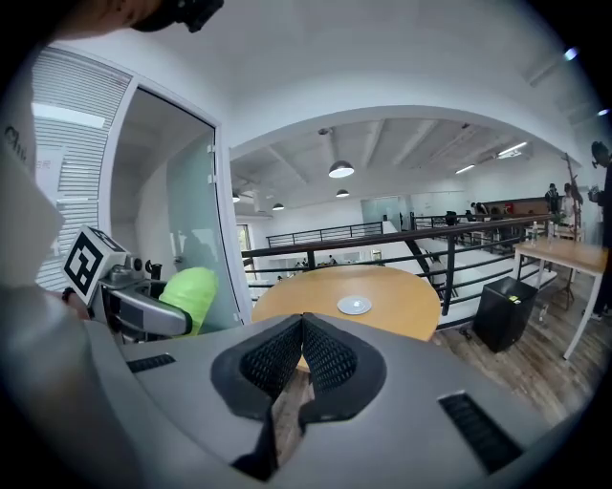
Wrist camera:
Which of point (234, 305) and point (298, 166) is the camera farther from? Point (298, 166) is further.
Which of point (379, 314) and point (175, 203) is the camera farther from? Point (175, 203) is further.
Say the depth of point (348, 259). Depth: 6.86 m.
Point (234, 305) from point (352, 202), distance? Around 6.40 m.
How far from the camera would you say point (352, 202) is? That's 6.48 m.
